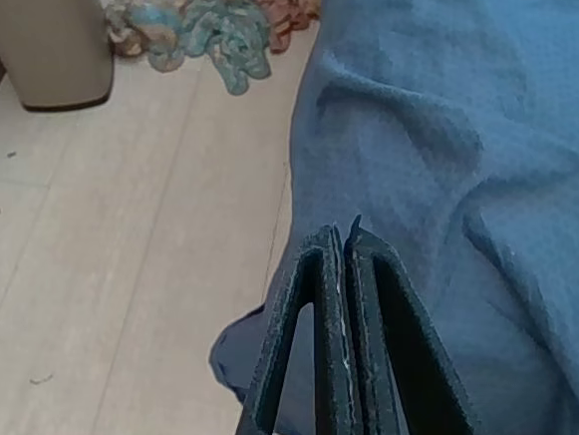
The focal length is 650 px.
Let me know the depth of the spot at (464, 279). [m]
0.369 metres
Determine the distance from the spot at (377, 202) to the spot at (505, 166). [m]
0.076 metres
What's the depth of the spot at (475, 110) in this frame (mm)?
390 millimetres
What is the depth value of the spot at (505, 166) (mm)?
366 millimetres
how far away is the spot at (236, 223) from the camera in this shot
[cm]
115.9 centimetres
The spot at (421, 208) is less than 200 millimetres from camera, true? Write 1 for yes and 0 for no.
0
